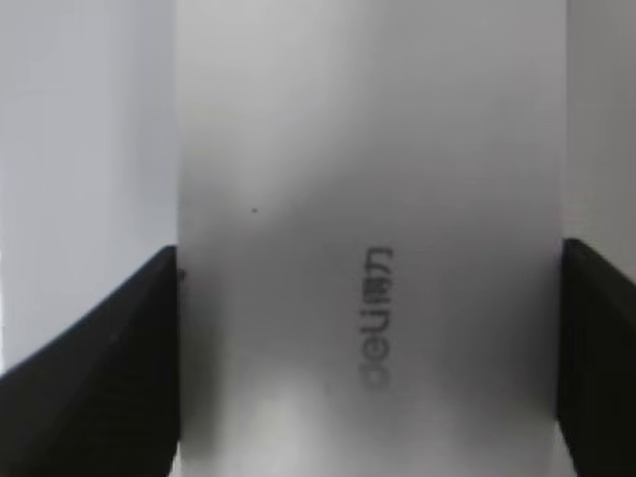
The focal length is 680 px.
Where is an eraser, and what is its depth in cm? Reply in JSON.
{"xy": [366, 116], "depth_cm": 10.9}
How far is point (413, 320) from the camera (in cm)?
10.9
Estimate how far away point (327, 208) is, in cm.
10.8
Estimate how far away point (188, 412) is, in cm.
10.8
